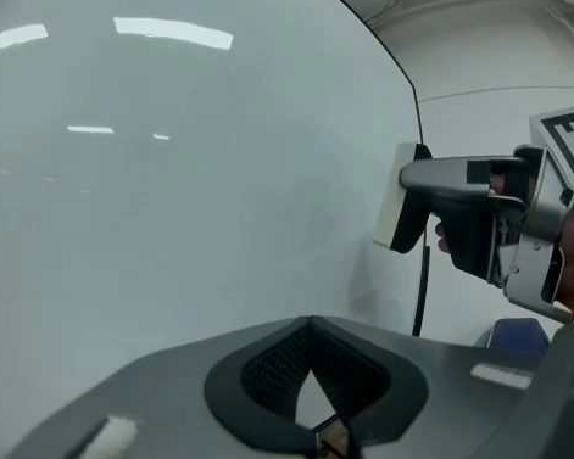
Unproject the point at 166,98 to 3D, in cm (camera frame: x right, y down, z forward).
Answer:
(-9.6, -10.0, 11.4)

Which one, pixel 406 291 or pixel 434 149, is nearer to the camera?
pixel 406 291

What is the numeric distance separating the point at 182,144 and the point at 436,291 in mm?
1195

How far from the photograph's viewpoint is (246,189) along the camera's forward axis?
15.4cm

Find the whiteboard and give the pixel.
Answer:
[144,163]

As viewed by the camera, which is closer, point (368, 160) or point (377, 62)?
point (368, 160)

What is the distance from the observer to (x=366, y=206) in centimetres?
25.3

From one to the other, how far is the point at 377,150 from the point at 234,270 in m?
0.292

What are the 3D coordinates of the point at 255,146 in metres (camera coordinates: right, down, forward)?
(-0.030, -0.074, 0.158)

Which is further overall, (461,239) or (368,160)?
(368,160)

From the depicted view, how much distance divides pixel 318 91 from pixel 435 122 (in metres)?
1.229

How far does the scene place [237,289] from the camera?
0.485ft

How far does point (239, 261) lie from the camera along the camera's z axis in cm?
15.0

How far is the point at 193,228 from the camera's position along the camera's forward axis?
13.1 cm

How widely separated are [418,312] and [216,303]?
1.768 feet

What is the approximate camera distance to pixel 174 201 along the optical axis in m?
0.124

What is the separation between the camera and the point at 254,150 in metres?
0.157

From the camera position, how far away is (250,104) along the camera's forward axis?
0.502 ft

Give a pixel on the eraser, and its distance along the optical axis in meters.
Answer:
[394, 197], 0.150 meters
